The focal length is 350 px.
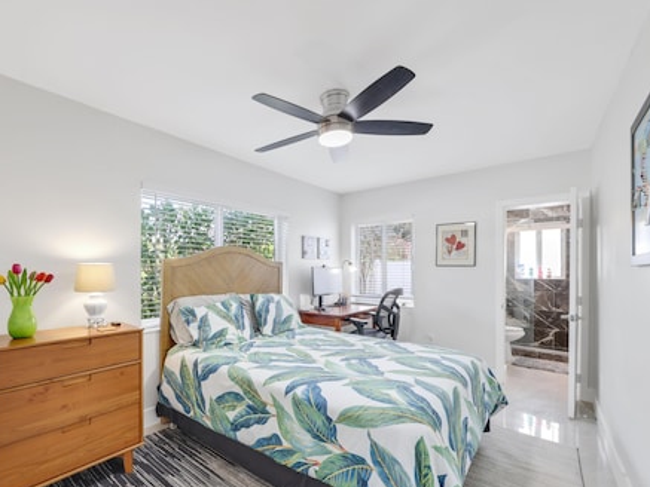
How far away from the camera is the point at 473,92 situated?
268 centimetres

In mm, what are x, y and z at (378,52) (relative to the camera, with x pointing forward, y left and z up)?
(2102, -268, 1061)

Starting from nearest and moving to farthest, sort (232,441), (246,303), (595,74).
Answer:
(232,441) < (595,74) < (246,303)

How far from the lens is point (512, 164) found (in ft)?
14.5

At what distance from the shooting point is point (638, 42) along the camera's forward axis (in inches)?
86.7

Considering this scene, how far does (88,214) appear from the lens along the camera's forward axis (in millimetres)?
2426

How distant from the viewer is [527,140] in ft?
12.2

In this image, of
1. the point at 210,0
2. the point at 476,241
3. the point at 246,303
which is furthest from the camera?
the point at 476,241

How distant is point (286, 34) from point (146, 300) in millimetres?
2305

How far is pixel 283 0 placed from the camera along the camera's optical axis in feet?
5.49

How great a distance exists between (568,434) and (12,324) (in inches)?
164

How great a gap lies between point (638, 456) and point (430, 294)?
289 centimetres

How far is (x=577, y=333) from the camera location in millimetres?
3463

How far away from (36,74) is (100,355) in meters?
1.87

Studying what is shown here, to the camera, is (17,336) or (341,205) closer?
(17,336)

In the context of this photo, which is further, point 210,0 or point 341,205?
point 341,205

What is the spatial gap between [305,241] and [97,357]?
10.4 ft

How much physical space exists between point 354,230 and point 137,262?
3516 millimetres

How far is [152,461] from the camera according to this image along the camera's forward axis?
219 centimetres

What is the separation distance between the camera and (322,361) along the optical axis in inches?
94.8

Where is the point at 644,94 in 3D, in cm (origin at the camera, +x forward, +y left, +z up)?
(207, -156, 73)

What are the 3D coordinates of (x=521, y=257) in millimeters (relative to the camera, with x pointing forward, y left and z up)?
(5973, -2969, -266)

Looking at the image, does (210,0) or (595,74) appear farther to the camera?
(595,74)
